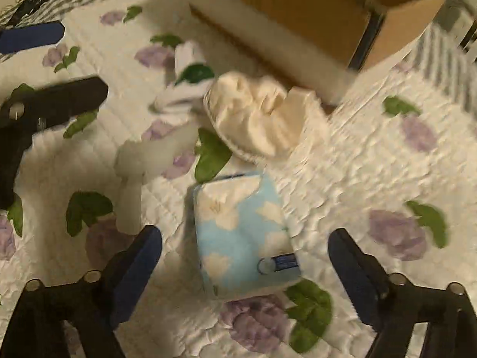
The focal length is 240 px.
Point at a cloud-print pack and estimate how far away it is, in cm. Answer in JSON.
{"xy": [242, 232], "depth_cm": 12.7}
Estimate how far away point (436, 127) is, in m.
0.184
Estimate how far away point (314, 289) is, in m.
0.120
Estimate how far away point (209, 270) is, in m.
0.117
